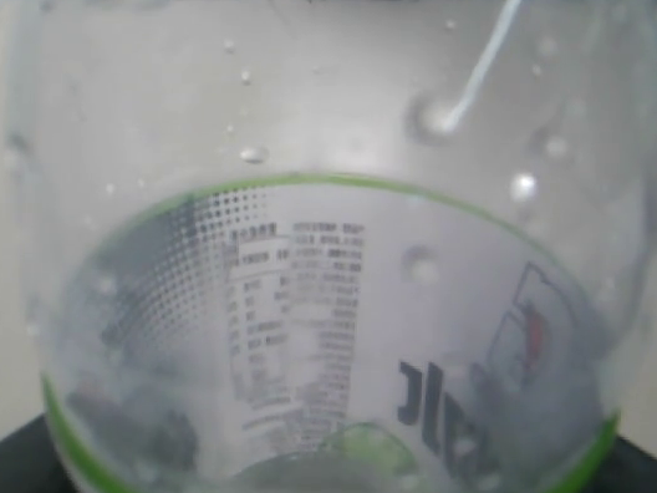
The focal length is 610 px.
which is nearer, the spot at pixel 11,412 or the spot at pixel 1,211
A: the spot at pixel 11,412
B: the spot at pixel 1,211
A: the spot at pixel 11,412

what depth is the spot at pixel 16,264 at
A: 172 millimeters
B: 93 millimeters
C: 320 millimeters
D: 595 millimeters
C: 320 millimeters

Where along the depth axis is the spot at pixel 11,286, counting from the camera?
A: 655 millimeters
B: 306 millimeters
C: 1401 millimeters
B: 306 millimeters

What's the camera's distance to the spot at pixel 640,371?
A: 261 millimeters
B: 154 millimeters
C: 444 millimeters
A: 261 millimeters

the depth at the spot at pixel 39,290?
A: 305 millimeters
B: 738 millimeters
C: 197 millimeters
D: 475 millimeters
A: 305 millimeters

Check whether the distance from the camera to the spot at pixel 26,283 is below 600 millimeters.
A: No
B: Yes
B: Yes

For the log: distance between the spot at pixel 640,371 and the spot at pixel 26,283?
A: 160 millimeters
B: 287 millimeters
B: 287 millimeters

